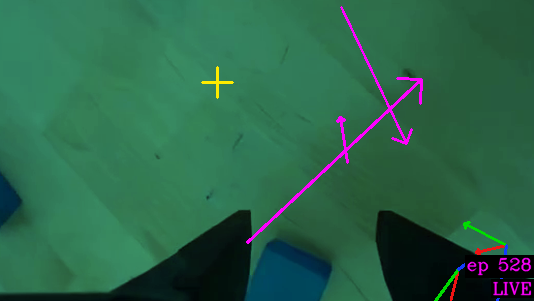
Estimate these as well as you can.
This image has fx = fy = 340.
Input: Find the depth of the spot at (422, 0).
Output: Around 12.8 centimetres.
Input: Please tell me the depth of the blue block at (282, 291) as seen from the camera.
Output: Around 13.5 centimetres.
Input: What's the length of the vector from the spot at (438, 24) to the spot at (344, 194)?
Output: Around 7.7 centimetres.
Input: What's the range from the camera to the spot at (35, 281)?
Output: Around 18.9 centimetres.
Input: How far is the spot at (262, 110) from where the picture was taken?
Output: Around 14.8 centimetres.
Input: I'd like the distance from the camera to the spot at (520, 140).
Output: Around 12.0 centimetres.
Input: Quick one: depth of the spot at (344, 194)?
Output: Around 14.0 centimetres.
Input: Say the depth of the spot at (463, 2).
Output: Around 12.4 centimetres.
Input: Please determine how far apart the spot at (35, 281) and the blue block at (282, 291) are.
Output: Around 14.6 centimetres.
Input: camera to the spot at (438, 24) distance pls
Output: Around 12.7 centimetres.
